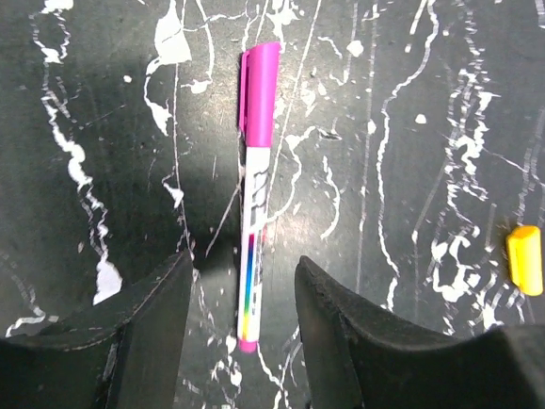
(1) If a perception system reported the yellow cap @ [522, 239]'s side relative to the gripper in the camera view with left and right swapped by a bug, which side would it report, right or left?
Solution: left
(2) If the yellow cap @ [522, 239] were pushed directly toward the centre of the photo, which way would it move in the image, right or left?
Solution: left
